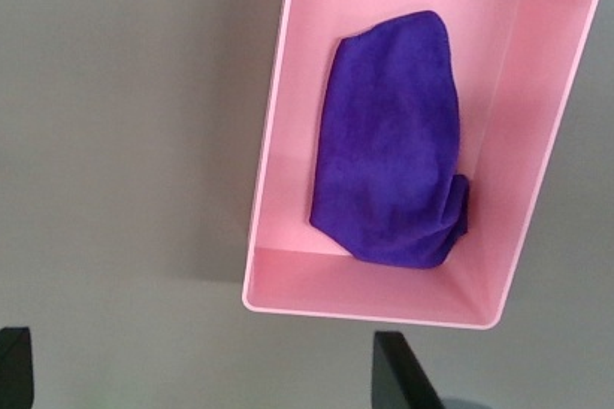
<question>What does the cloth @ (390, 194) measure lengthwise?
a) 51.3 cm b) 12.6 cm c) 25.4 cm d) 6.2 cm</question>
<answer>c)</answer>
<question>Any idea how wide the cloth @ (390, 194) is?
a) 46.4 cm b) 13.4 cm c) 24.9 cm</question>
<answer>b)</answer>
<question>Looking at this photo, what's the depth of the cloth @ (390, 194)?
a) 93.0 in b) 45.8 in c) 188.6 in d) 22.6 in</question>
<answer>d)</answer>
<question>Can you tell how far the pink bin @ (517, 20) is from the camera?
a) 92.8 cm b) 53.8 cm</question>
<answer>b)</answer>
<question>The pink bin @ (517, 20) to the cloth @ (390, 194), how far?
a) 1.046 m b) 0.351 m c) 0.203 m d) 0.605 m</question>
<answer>c)</answer>
